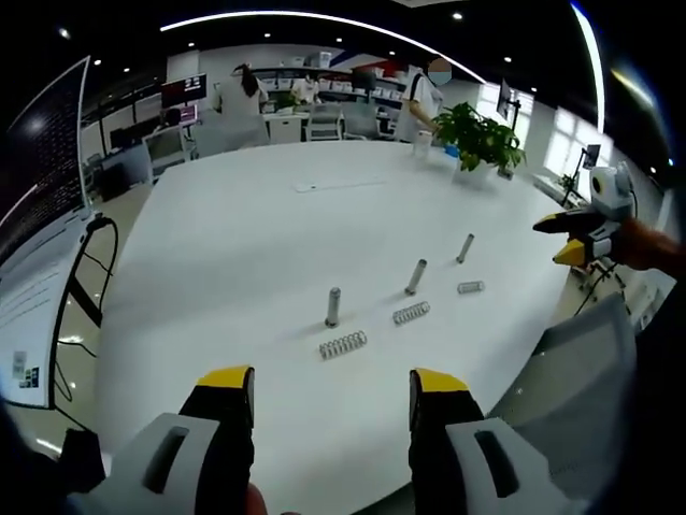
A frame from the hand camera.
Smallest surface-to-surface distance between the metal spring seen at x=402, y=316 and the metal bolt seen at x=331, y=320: 0.070 m
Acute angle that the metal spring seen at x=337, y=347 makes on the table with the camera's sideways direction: 28 degrees
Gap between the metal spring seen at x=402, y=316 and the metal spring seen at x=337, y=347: 0.046 m
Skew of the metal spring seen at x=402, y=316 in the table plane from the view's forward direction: 62 degrees
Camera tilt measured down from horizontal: 40 degrees
